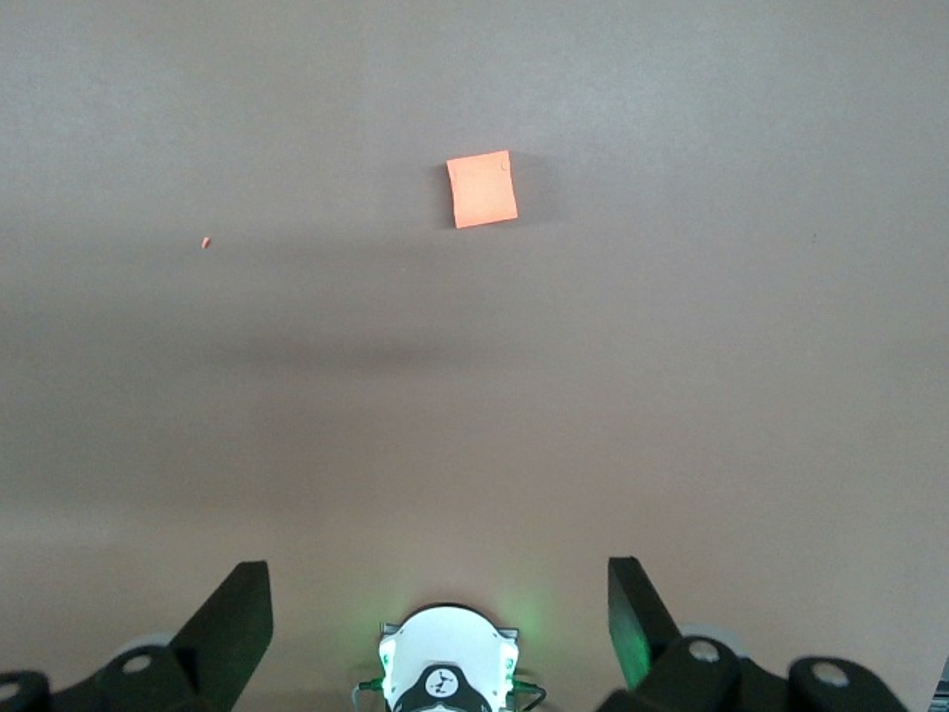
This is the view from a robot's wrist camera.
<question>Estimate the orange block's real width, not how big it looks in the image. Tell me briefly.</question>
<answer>5.6cm</answer>
